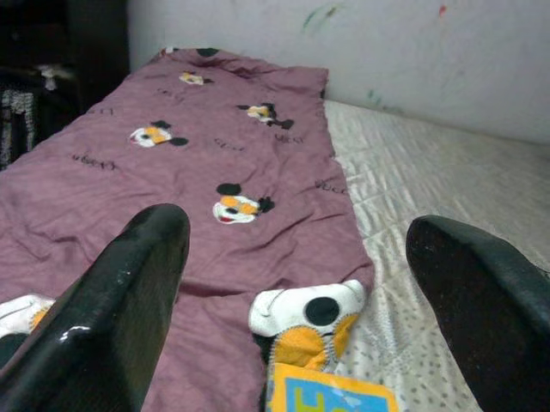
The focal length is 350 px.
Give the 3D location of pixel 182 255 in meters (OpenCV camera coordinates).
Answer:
(-0.026, 0.013, 0.097)

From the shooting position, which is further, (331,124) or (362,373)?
(331,124)

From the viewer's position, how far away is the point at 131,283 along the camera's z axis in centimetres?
6.4

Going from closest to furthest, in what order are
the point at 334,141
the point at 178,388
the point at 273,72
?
the point at 178,388
the point at 334,141
the point at 273,72

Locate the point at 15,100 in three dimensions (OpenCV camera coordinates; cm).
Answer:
(-83.7, -33.9, 111.4)

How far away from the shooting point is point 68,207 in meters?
0.607

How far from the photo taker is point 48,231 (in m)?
0.553

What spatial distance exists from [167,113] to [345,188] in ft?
1.759

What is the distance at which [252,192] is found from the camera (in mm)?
757

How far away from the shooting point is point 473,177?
1.080 m

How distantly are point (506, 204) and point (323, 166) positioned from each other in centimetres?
54.1

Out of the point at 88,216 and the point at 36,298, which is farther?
the point at 88,216

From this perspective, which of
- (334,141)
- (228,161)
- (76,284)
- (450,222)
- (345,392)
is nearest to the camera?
(76,284)

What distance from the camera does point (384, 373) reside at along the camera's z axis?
47.7 centimetres

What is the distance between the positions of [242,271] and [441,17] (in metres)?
1.254

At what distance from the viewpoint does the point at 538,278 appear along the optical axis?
6.4cm

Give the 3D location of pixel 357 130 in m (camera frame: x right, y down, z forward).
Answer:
(0.280, -0.267, 1.218)

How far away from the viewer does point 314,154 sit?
3.031 ft

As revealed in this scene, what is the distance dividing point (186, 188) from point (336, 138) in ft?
1.867

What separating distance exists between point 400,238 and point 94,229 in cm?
58.4

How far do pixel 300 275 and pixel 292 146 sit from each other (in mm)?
495

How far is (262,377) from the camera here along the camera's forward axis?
401mm
